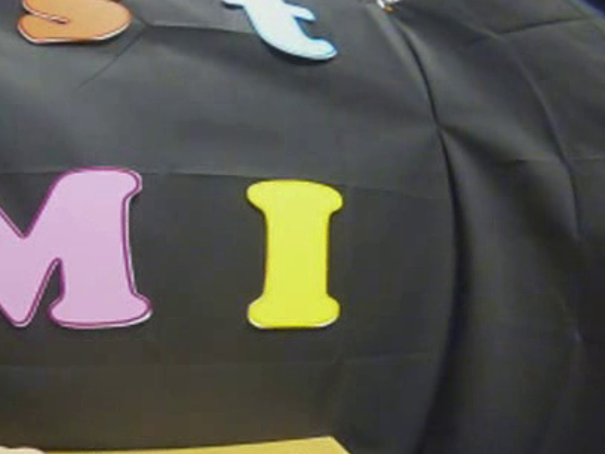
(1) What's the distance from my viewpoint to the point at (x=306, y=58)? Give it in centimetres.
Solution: 86.6 cm
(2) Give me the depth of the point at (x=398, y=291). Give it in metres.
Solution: 0.909 m
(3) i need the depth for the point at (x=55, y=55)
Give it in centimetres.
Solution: 66.3 cm
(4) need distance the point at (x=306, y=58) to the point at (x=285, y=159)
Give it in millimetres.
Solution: 248 mm
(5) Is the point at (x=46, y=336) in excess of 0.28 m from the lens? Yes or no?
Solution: Yes
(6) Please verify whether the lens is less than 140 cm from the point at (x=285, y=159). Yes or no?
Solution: Yes
